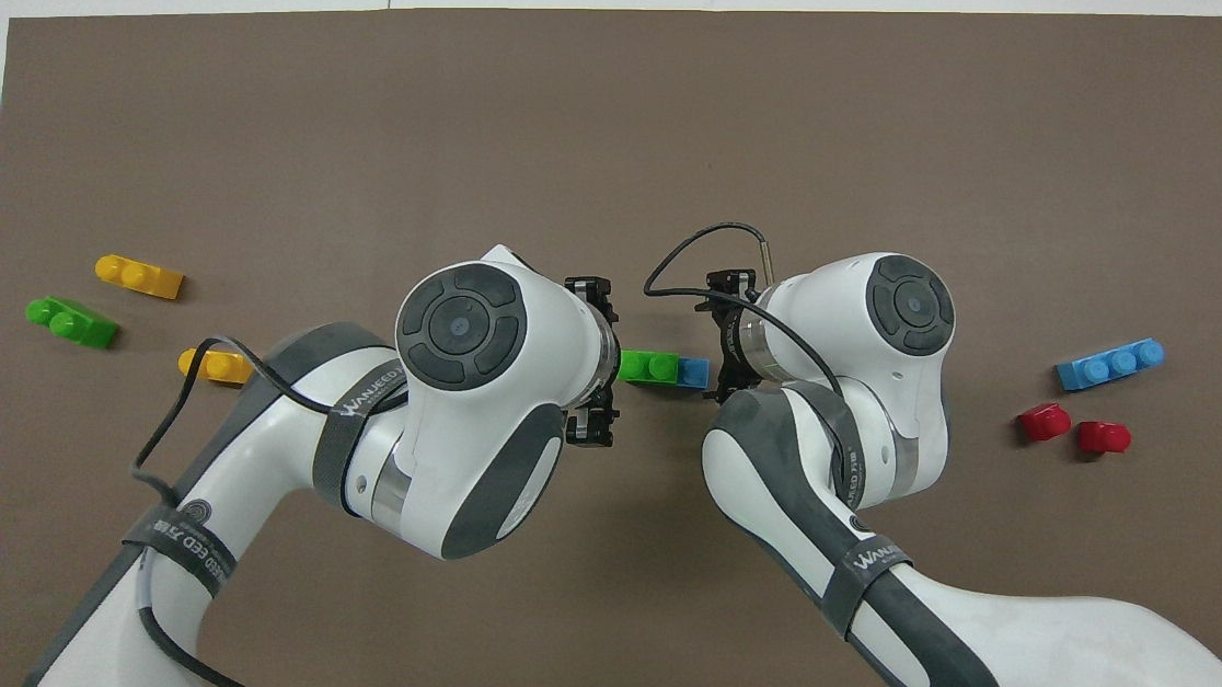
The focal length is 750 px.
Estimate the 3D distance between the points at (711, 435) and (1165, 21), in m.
0.800
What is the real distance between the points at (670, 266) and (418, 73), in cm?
37.8
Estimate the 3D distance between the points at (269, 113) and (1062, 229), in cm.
94.2
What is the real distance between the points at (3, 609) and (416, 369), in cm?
79.6
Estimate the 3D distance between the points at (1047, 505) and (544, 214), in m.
0.660
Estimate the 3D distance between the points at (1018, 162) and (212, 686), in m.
1.072
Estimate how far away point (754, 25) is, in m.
0.893
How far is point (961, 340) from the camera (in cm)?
85.3
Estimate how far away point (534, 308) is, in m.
0.403
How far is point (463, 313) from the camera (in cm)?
39.3
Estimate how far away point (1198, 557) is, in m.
0.826
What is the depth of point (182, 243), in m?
0.873
